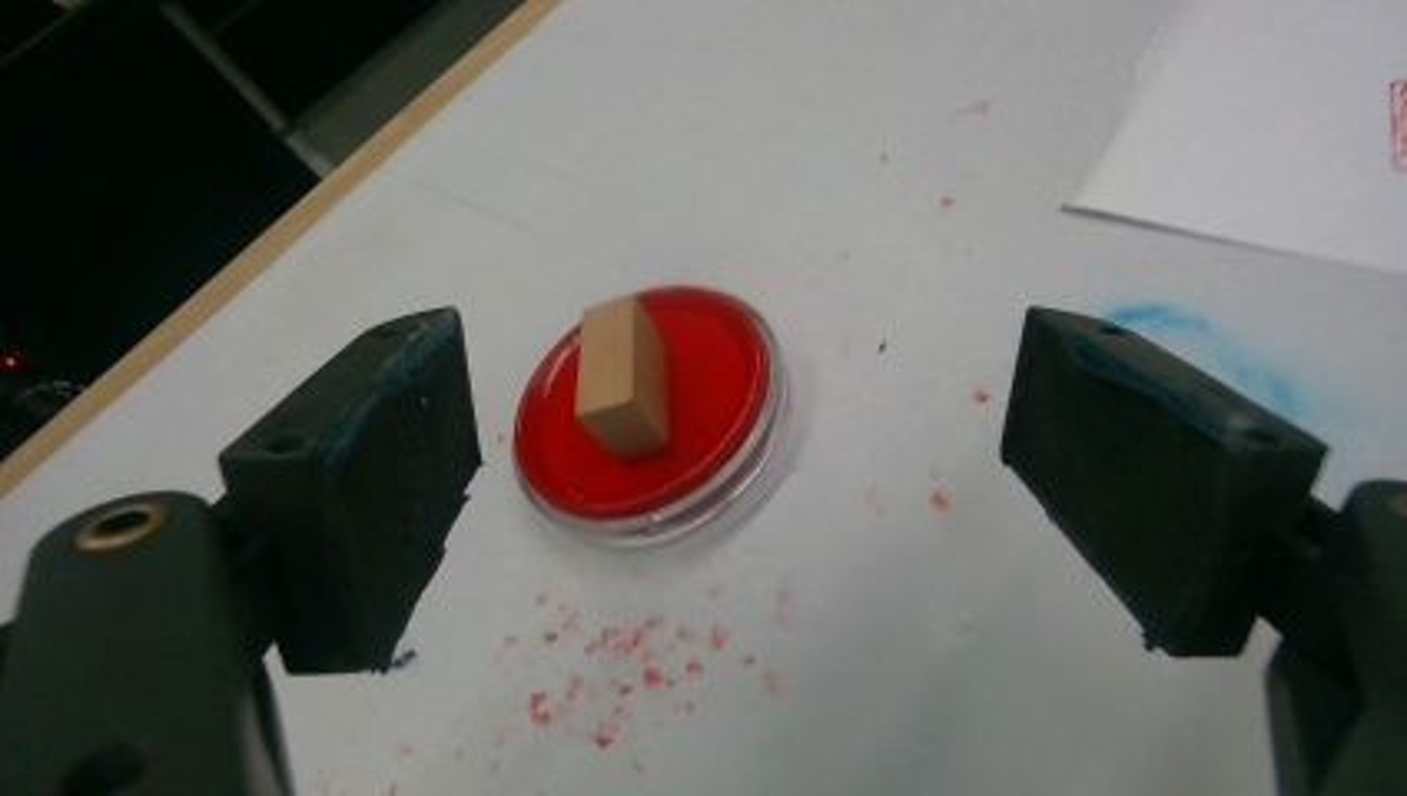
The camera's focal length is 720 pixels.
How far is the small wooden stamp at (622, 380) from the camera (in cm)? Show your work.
Physical size: about 3.9 cm
Opposite edges: (622, 300), (622, 456)
Apparent size = 456 - 300 = 156 px
Distance from the camera = focal length * physical size / apparent size = 720 * 3.9 / 156 = 18.0 cm
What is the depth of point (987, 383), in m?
0.176
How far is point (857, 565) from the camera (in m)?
0.161
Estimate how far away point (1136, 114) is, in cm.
20.5
